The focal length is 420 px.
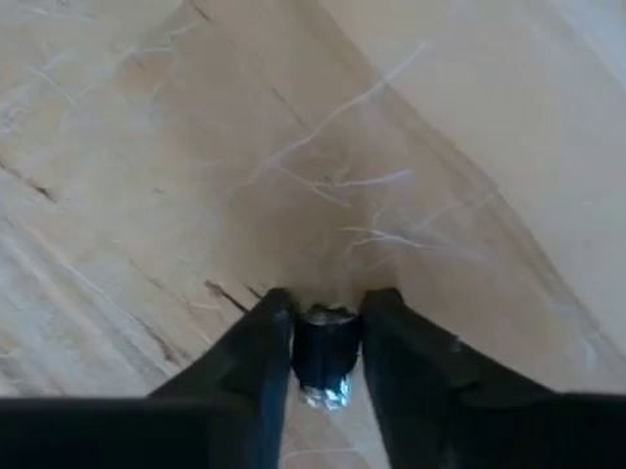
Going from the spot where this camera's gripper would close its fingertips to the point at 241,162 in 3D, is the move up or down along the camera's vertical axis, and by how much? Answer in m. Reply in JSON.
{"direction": "up", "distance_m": 0.036}

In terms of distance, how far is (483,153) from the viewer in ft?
0.34

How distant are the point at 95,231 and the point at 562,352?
0.404 ft

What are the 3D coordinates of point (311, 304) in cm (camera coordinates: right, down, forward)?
(-0.1, 1.8, 10.8)

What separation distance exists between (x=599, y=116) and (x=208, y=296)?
104 millimetres

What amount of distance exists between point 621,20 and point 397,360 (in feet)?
0.30

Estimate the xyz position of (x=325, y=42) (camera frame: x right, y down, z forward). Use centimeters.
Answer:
(0.3, -4.6, 10.1)

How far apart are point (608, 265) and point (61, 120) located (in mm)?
140

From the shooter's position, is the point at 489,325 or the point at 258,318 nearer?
the point at 258,318

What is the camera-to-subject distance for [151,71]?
10.1 cm

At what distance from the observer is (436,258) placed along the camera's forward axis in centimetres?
10.7

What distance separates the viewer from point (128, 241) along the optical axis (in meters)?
0.11

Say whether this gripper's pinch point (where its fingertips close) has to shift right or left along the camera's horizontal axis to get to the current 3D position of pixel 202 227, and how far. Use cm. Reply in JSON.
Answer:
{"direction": "left", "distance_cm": 3.2}

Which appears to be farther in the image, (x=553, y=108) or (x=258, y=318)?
(x=553, y=108)

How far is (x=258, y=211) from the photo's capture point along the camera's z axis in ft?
0.35

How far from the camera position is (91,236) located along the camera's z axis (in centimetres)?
10.6

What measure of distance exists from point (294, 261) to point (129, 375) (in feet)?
0.18

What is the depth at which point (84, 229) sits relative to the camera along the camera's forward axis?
0.11m

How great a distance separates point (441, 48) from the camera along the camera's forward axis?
0.10 meters

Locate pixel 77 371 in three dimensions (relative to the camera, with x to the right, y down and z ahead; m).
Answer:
(-0.064, 0.037, 0.111)

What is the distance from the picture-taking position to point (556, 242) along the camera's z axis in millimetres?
107

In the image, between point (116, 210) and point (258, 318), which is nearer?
point (258, 318)

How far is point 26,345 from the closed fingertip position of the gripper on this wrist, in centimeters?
8.2

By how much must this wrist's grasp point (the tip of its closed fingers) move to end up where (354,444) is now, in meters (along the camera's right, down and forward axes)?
(0.007, 0.038, 0.004)

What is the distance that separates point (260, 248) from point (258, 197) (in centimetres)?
1.3
